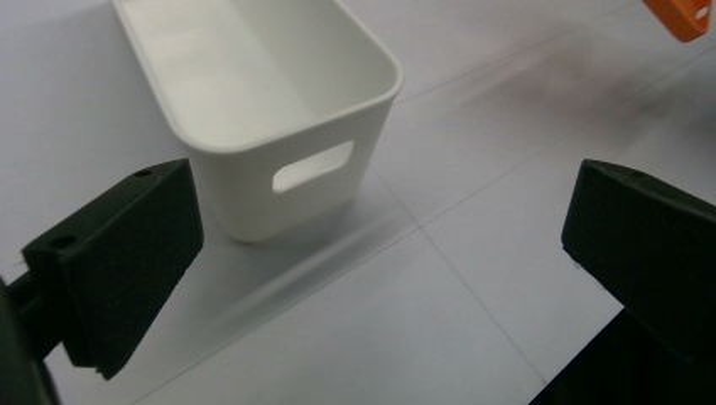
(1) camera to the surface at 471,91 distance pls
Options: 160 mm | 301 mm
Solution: 301 mm
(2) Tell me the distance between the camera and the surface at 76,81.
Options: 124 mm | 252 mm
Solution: 252 mm
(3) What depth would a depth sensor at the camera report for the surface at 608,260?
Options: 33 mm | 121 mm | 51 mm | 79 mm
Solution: 79 mm
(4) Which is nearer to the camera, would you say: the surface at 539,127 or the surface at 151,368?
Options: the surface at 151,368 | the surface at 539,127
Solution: the surface at 151,368
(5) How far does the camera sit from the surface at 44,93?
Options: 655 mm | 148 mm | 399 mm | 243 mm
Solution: 243 mm
